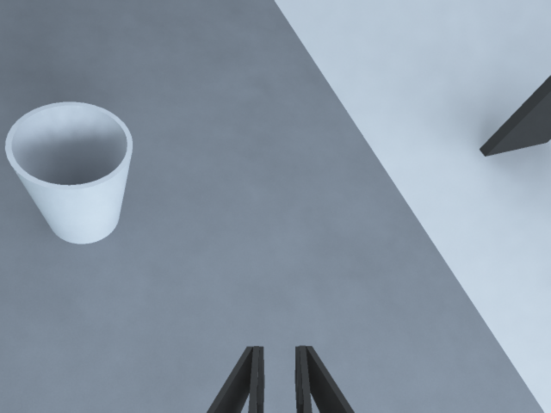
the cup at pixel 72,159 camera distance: 0.291 metres.
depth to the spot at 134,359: 0.263 metres.
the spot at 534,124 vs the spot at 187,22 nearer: The spot at 187,22.
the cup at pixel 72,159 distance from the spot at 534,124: 1.625 metres.
